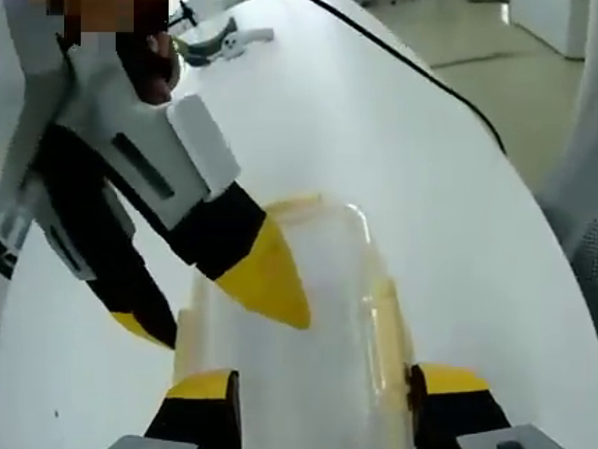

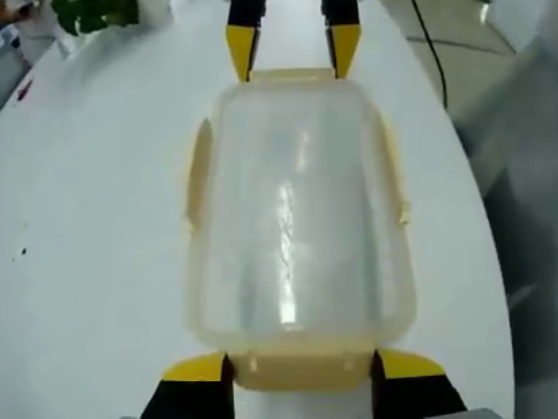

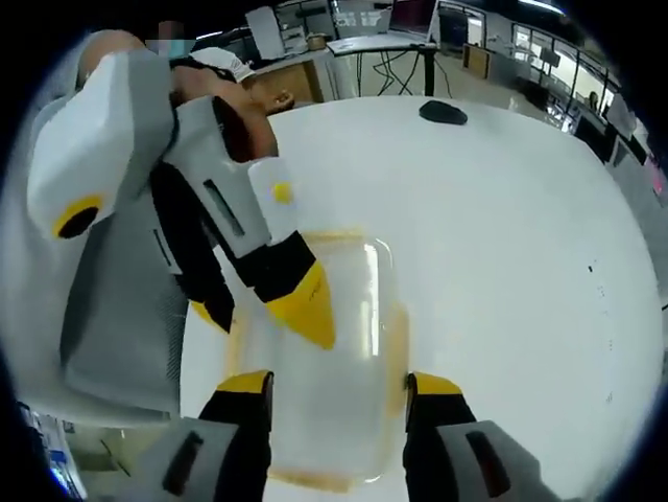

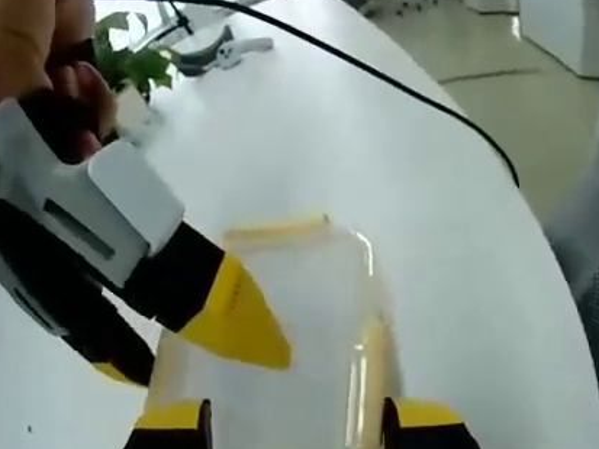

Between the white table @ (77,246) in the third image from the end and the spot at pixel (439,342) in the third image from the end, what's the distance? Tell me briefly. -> roughly 39.8 cm
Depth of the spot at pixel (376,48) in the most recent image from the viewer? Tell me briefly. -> Around 45.2 cm.
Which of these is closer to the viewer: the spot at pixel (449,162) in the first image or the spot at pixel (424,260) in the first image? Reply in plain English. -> The spot at pixel (424,260) in the first image, by the look of it.
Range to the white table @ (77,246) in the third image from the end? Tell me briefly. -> Maybe 28.5 cm.
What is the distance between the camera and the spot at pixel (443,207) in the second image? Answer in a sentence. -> That's 25.0 cm.
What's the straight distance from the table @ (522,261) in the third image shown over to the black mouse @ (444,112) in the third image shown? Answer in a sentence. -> That's roughly 33.1 cm.
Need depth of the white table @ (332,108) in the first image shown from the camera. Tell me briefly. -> Roughly 34.3 cm from the viewpoint.
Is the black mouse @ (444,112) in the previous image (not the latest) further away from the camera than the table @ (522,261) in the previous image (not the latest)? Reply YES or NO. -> YES
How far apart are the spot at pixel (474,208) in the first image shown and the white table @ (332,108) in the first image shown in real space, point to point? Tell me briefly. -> 21.4 cm
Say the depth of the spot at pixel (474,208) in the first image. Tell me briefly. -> Looks like 20.4 cm.
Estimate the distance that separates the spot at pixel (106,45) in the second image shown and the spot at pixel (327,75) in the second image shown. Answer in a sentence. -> That's roughly 68.3 cm.
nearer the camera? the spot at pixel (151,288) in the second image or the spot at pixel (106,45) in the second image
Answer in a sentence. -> The spot at pixel (151,288) in the second image is nearer the lens.
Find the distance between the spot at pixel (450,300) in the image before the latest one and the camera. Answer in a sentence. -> It's about 19.5 cm away.
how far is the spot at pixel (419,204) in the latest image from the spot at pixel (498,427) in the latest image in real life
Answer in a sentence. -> It comes to 17.5 cm.
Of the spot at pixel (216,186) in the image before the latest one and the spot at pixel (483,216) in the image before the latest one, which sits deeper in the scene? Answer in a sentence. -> It would be the spot at pixel (483,216) in the image before the latest one.
